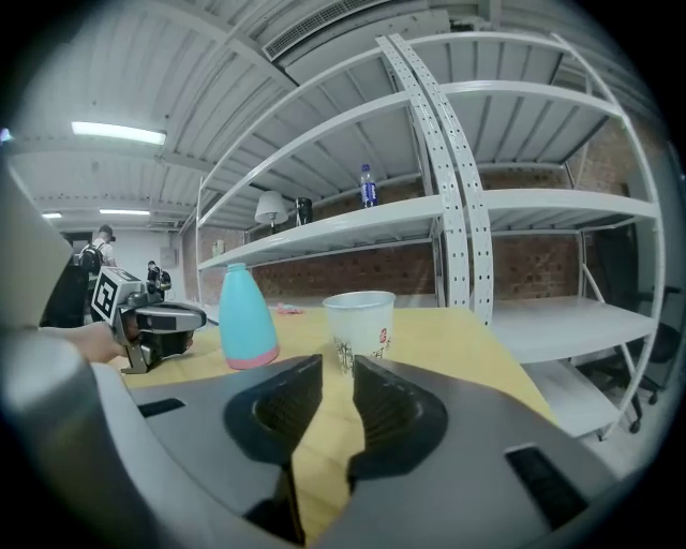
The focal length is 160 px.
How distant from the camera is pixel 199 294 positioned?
1.314 metres

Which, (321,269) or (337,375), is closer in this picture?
(337,375)

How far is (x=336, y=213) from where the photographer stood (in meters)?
1.257

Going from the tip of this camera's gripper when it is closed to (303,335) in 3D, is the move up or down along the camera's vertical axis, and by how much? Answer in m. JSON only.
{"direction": "down", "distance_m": 0.061}

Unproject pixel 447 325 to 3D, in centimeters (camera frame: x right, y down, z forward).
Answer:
(20.4, 9.3, 26.6)

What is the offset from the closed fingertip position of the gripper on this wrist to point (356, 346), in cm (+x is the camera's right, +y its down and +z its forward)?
(2.3, 1.2, 3.5)

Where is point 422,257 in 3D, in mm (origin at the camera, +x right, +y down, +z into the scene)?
(535, -119, 968)

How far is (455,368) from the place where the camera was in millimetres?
147

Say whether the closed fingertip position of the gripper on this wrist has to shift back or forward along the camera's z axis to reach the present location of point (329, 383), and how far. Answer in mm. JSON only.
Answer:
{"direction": "forward", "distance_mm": 51}

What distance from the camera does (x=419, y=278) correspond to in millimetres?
990

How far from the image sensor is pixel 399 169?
0.859 m

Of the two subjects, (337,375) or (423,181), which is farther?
(423,181)

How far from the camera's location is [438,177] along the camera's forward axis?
1.147ft

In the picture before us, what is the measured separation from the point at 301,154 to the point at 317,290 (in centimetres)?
101.7

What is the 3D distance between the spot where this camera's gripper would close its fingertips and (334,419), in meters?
0.065

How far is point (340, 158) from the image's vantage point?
747mm

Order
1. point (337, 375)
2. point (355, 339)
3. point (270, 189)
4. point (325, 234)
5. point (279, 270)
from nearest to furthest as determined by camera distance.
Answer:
point (355, 339) → point (337, 375) → point (325, 234) → point (270, 189) → point (279, 270)

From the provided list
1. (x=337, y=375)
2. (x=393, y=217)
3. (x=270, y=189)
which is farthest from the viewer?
(x=270, y=189)

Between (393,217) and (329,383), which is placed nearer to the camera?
(329,383)

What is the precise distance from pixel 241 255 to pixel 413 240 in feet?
3.297

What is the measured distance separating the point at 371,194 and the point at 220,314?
58.7 cm

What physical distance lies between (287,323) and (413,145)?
0.935 meters

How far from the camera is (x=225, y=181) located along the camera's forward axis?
1.277 metres

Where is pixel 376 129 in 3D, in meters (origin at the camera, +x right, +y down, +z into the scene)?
(0.158, -0.625, 0.537)

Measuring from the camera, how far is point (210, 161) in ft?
6.426

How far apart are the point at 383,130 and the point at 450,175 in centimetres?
43.3

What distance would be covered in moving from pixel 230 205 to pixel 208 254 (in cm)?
241.0
